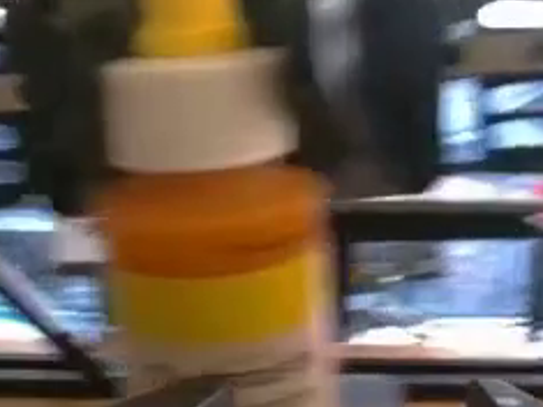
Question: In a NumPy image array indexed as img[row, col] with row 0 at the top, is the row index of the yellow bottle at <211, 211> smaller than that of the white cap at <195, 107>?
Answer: no

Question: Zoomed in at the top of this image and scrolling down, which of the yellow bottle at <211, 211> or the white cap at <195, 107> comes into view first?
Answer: the white cap

